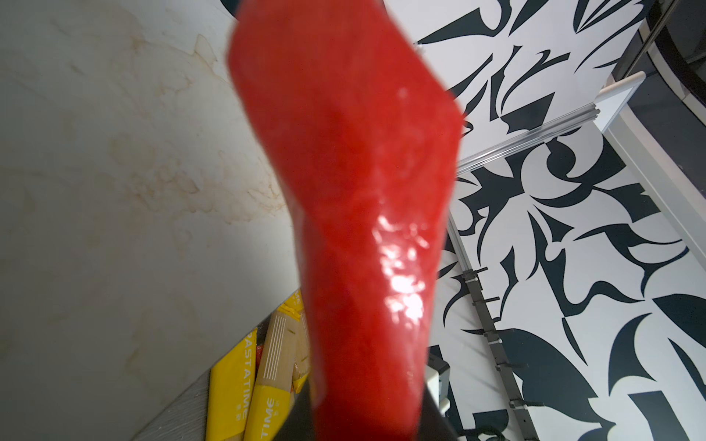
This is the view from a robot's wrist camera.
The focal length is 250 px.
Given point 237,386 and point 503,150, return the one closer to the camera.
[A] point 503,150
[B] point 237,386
[B]
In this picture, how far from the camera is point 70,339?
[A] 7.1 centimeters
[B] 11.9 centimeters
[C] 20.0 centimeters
[A]
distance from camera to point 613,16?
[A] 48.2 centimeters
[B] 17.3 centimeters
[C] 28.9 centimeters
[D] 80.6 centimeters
[A]
